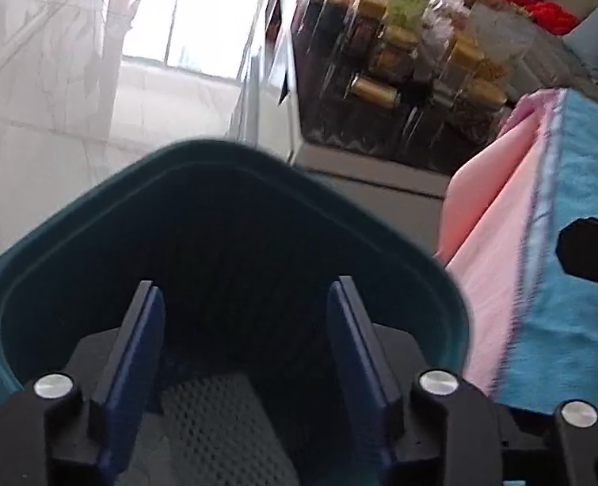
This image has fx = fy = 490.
(1) Find a teal bin. Give the pixel, then the depth in cm.
Solution: (x=50, y=288), 19.9 cm
